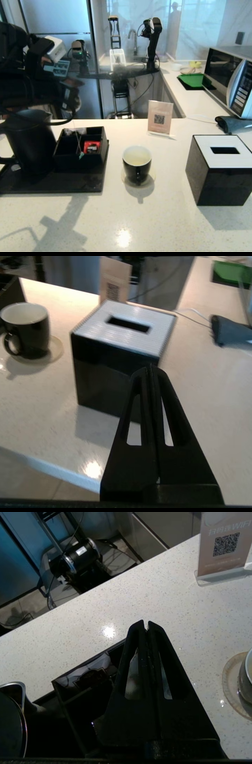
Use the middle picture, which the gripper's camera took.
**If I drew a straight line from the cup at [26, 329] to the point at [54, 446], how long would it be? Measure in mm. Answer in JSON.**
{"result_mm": 235}

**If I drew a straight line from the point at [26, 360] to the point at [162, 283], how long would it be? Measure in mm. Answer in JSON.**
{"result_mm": 1446}

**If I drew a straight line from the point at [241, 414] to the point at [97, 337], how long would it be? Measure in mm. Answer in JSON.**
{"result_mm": 301}

